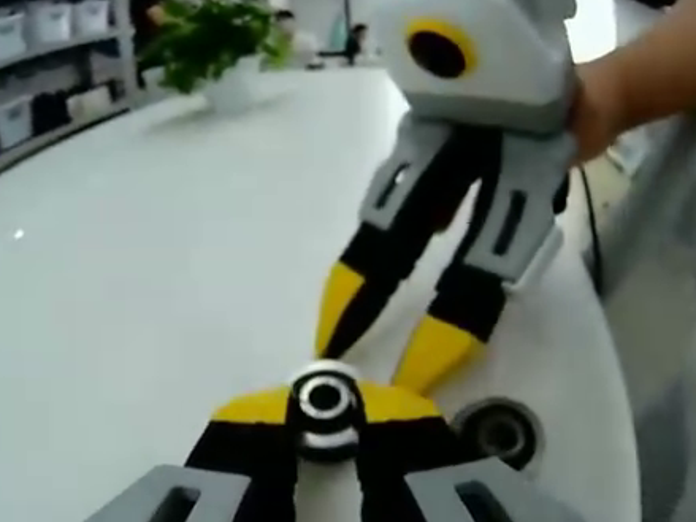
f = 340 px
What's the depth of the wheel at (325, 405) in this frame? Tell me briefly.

Along the camera's viewing axis, the wheel at (325, 405) is 12.5 cm out.

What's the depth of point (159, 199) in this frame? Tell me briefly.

Along the camera's viewing axis, point (159, 199) is 32.2 cm out.

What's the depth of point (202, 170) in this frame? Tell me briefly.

Along the camera's viewing axis, point (202, 170) is 38.5 cm out.

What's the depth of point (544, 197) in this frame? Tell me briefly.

Along the camera's viewing axis, point (544, 197) is 10.7 cm out.

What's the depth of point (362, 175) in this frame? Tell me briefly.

Along the camera's viewing axis, point (362, 175) is 35.2 cm out.

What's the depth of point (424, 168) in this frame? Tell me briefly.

Along the camera's viewing axis, point (424, 168) is 14.6 cm out.

